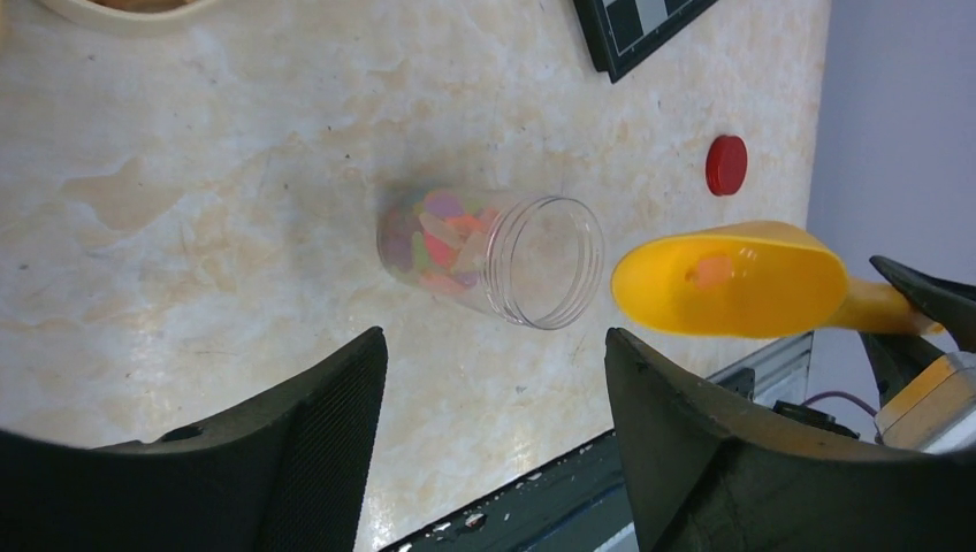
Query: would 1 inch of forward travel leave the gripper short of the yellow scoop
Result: Yes
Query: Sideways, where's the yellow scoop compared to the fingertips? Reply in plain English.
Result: 4.4 inches to the right, roughly.
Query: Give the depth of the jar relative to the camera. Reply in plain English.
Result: 8.6 inches from the camera.
